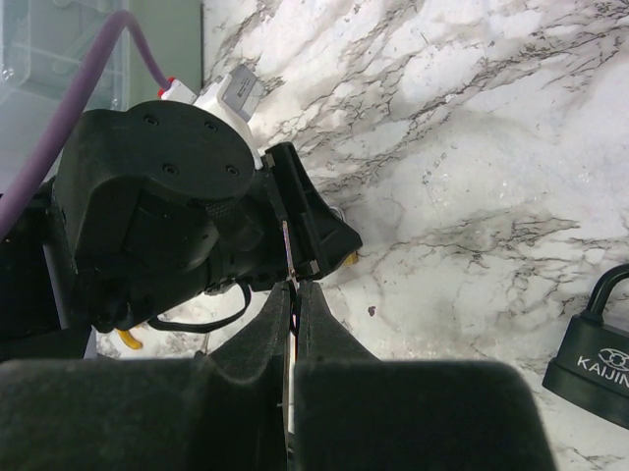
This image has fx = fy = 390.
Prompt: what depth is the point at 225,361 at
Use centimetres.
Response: 7.3 centimetres.

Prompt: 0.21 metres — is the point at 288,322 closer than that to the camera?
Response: Yes.

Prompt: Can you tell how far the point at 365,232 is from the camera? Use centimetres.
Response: 34.8 centimetres.

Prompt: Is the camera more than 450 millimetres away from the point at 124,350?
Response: Yes.

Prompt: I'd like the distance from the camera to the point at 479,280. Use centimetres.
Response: 28.3 centimetres.

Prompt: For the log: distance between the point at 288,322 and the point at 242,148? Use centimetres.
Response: 9.9 centimetres.

